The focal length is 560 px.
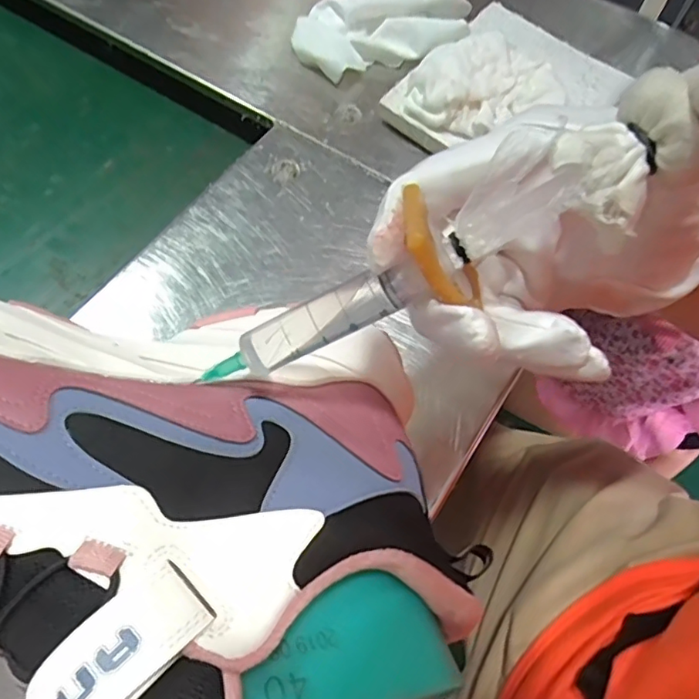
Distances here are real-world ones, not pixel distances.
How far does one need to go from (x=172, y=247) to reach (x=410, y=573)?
0.836 feet

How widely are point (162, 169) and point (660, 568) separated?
1.455 ft

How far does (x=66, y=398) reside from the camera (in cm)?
17.8

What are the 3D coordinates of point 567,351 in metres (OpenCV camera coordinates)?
(0.069, 0.001, 0.179)

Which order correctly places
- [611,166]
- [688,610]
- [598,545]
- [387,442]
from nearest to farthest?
[611,166], [387,442], [688,610], [598,545]

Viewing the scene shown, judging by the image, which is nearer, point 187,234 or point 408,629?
point 408,629

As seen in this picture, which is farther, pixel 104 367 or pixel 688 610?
pixel 688 610

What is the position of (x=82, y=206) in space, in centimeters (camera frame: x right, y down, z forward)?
(-19.5, -10.5, 41.2)

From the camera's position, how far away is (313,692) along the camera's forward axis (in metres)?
0.163

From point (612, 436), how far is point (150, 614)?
612 millimetres

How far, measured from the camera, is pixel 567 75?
1.372 feet

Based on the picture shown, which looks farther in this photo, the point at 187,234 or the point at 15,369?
the point at 187,234

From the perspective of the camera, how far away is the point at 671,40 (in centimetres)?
49.0

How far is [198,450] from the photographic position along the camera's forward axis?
0.184m

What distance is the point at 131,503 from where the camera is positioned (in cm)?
16.7

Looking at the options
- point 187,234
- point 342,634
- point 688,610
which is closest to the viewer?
point 342,634

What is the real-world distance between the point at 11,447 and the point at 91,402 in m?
0.026

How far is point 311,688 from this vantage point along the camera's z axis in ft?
0.537

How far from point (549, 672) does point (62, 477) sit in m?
0.307

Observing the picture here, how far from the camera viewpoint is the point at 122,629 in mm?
150

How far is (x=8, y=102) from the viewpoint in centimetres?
45.0

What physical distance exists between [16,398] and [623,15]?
55.9cm

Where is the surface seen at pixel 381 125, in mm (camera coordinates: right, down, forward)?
(24, -165, 415)
